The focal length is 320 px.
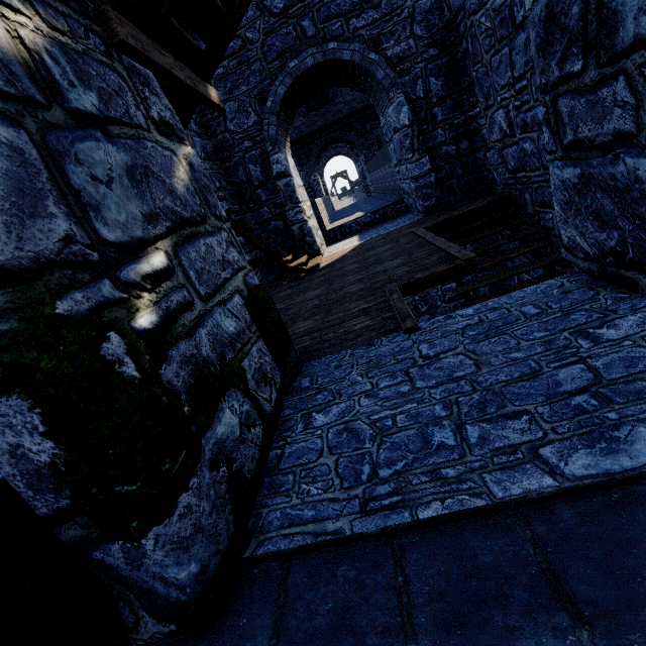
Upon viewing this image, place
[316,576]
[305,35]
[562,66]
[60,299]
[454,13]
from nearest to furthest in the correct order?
[60,299]
[316,576]
[562,66]
[454,13]
[305,35]

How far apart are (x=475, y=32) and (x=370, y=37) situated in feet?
7.41

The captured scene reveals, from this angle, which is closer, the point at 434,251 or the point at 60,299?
the point at 60,299

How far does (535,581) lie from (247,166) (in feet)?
29.7

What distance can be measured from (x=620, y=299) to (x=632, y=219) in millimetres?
560

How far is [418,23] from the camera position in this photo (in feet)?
23.0

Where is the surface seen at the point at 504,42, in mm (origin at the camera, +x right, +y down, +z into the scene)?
(3028, -4681, 5398)

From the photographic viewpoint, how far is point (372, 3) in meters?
6.91

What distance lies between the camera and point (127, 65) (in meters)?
2.23

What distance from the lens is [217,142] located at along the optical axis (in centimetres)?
802

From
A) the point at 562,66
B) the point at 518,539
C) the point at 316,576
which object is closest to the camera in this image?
the point at 518,539

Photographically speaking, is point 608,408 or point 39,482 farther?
point 608,408

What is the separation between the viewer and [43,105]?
1.42 metres

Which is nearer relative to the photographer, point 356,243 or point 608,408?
point 608,408

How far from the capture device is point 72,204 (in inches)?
54.2

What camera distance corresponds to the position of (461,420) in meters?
1.88

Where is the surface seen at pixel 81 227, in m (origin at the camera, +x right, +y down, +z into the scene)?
(-1.03, -0.41, 1.38)

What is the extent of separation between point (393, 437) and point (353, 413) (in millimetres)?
423

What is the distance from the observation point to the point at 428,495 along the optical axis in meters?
1.55

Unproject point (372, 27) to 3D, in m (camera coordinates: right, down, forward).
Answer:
(1.09, -6.46, 7.07)

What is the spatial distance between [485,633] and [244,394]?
5.47 feet

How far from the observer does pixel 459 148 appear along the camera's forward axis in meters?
7.83

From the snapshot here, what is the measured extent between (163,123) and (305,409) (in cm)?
246
